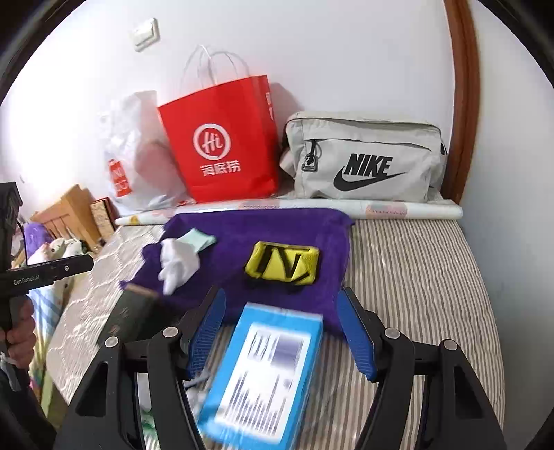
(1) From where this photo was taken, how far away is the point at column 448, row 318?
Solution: 21.8 cm.
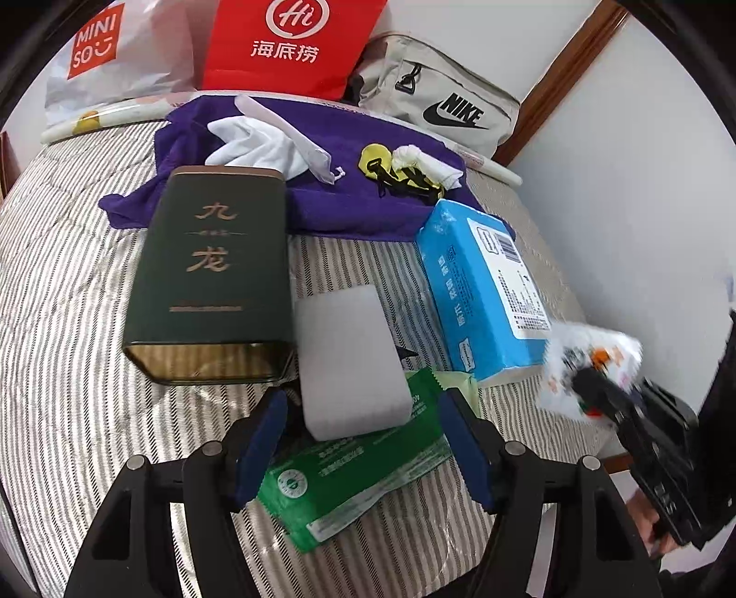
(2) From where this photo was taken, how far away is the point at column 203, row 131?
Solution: 19.1 cm.
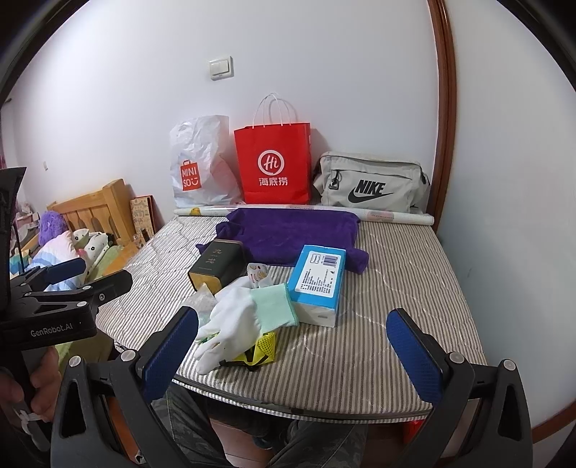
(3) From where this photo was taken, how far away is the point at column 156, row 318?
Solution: 38.0 cm.
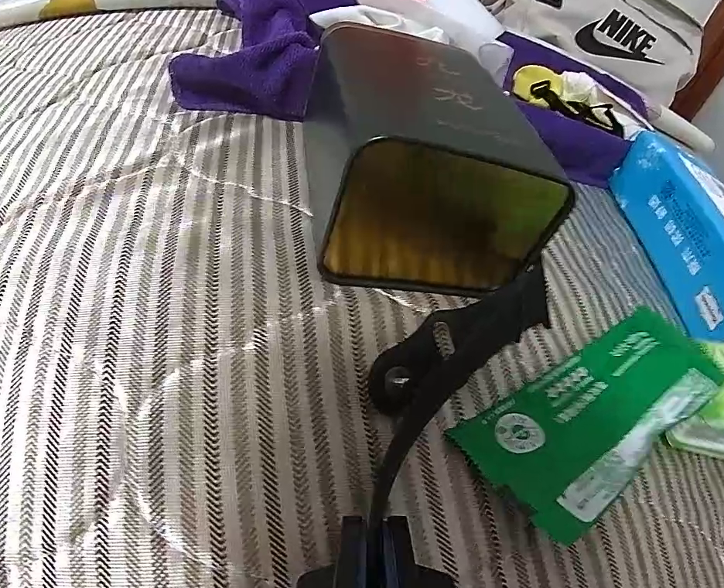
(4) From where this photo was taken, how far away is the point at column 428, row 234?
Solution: 15.9 cm.
